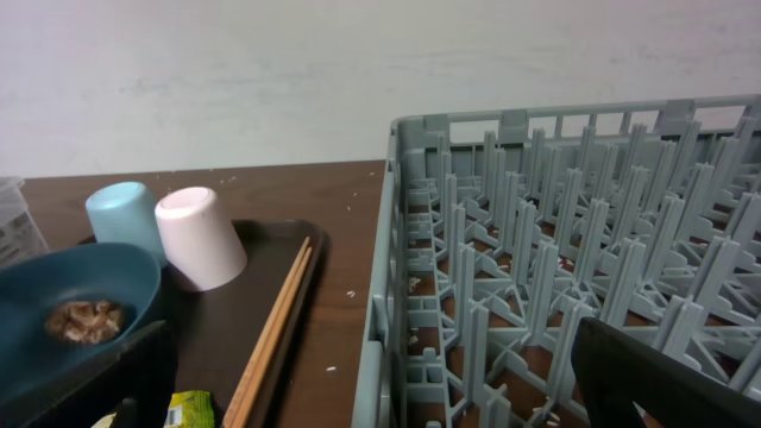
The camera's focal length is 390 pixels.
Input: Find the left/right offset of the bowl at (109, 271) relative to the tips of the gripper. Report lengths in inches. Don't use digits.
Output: ten inches to the left
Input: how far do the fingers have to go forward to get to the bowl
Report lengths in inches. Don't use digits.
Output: nine inches
